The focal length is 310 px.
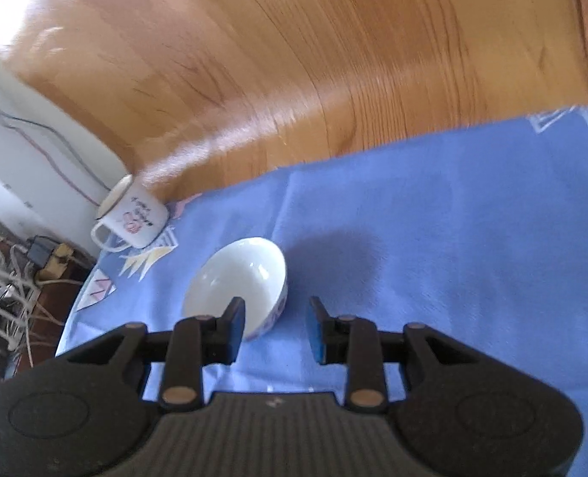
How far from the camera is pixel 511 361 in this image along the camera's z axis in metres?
0.137

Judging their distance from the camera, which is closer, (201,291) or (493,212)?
(493,212)

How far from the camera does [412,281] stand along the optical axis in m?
0.203

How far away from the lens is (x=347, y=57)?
11.76 inches

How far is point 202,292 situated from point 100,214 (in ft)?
0.945

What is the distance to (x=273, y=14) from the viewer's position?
273mm

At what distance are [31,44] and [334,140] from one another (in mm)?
500

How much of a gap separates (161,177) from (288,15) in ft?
1.155

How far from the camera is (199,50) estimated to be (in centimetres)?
32.5

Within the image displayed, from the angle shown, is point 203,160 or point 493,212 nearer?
point 493,212

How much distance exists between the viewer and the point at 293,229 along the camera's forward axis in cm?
30.1

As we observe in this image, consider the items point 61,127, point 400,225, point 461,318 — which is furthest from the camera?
point 61,127

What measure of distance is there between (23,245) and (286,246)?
0.668m

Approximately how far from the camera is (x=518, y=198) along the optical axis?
7.47 inches

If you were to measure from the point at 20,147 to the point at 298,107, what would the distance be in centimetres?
59.0

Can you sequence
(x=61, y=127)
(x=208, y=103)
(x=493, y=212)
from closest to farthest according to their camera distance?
(x=493, y=212) < (x=208, y=103) < (x=61, y=127)

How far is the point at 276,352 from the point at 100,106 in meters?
0.481

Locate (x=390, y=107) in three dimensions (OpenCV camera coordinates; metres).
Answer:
(0.106, -0.140, 0.310)

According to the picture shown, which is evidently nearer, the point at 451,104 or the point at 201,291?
the point at 201,291

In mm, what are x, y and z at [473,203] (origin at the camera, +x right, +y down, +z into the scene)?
(135, -25, 211)

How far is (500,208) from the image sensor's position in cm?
19.5

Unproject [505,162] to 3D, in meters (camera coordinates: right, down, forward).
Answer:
(0.174, -0.060, 0.212)

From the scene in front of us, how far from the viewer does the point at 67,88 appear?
388mm
